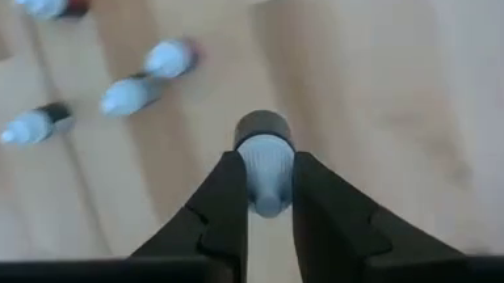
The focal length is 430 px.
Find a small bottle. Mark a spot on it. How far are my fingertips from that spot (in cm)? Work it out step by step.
Where the fingertips would meet: pixel (266, 167), depth ≈ 10.9 cm
Small bottle: pixel (47, 119), depth ≈ 23.7 cm
Ahead = object depth − fingertip depth = 23.7 − 10.9 = 12.8 cm
Right of the fingertips ≈ -11.0 cm
Down from the fingertips ≈ -0.5 cm
Straight-line distance = √(ahead² + right² + down²) = √(12.8² + (-11.0)² + (-0.5)²) = 16.9 cm
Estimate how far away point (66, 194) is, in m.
0.271
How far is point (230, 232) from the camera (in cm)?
6.6
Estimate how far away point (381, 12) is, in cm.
21.6
